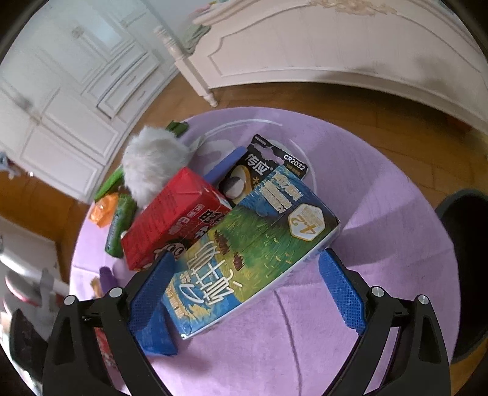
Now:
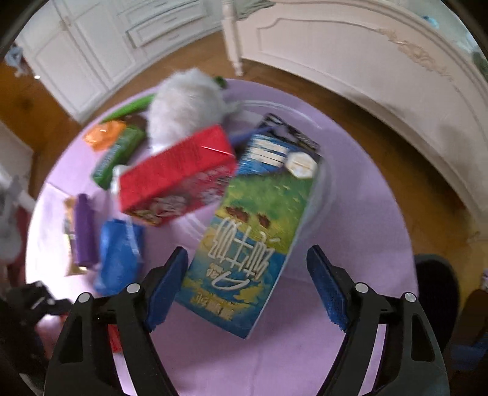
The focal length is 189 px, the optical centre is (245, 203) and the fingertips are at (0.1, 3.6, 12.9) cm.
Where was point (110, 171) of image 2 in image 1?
[118, 240]
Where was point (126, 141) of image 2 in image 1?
[122, 210]
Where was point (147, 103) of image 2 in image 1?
[122, 172]
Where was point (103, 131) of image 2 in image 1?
[102, 207]
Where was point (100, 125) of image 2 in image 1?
[98, 203]
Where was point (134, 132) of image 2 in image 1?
[126, 200]
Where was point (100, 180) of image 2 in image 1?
[112, 251]
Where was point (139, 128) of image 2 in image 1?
[129, 195]
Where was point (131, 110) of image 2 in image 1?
[114, 182]
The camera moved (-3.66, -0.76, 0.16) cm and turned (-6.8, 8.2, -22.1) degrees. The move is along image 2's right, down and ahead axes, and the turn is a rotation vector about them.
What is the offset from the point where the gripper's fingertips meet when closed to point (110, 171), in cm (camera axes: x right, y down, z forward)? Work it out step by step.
In image 1: (118, 240)
Lens distortion: too large to triangulate
Depth by eye ≈ 16.6 cm
Right of the camera ≈ -14.9 cm
Down from the camera ≈ -3.6 cm
Offset = (right, down, depth) − fingertips = (-14.9, -3.6, 16.6) − (0.1, 3.6, 12.9) = (-15.0, -7.2, 3.7) cm
Would closing now pinch that exact spot? no
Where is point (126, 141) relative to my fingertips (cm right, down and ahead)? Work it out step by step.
In image 1: (122, 210)
Lens distortion: noticeable, but triangulation still works here
Without the rotation = (122, 210) rotated by (6.8, -8.2, 22.1) degrees = (89, 129)
Shift in x = 89 − 126 = -37 px
Pixels from centre = 89 − 245 = -156 px
Depth = (focal length × move right − pixels from centre × move ahead) ÷ shift = (189 × (-3.66) − (-156) × 0.16) ÷ (-37) = (-691.74 − (-24.96)) ÷ (-37) = -666.78 ÷ (-37) = 18.0 cm
Right of the camera ≈ -14.0 cm
Down from the camera ≈ -7.3 cm
Offset = (right, down, depth) − fingertips = (-14.0, -7.3, 18.0) − (0.1, 3.6, 12.9) = (-14.1, -10.9, 5.1) cm
Would closing now pinch that exact spot? no
